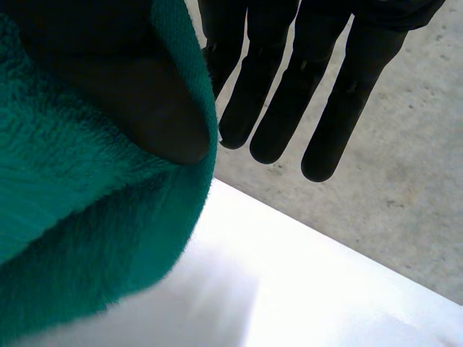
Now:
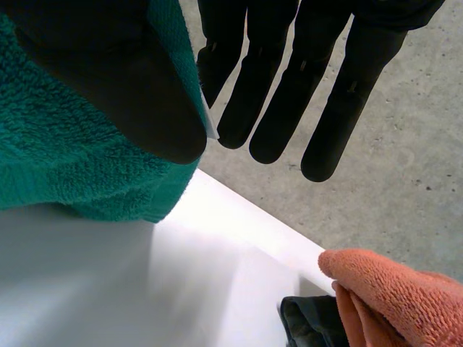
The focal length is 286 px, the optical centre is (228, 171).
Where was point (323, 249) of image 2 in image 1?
[440, 296]
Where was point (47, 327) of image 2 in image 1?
out of view
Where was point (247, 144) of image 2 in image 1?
[335, 183]
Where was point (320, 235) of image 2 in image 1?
[432, 278]
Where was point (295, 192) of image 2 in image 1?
[397, 232]
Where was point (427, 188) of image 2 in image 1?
out of view
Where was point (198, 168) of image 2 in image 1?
[282, 213]
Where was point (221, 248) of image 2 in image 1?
[359, 325]
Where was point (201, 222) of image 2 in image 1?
[324, 290]
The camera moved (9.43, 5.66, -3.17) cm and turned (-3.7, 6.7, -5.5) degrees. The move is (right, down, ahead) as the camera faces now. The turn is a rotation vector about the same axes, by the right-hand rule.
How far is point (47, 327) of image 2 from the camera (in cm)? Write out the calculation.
In image 1: out of view, so can't triangulate
Estimated depth ≈ 16.1 cm
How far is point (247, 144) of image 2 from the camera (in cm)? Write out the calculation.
In image 1: (335, 183)
Lens distortion: small
Without the rotation = (335, 183) rotated by (3.7, -6.7, 5.5) degrees = (298, 173)
Parallax in x = 298 - 247 = 51 px
Pixels from centre = 298 - 228 = 70 px
Depth = (focal length · move right - pixels from centre · move ahead) / parallax = (286 · 9.43 - 70 · (-3.17)) / 51 = (2696.98 - (-221.9)) / 51 = 2918.88 / 51 = 57.2 cm
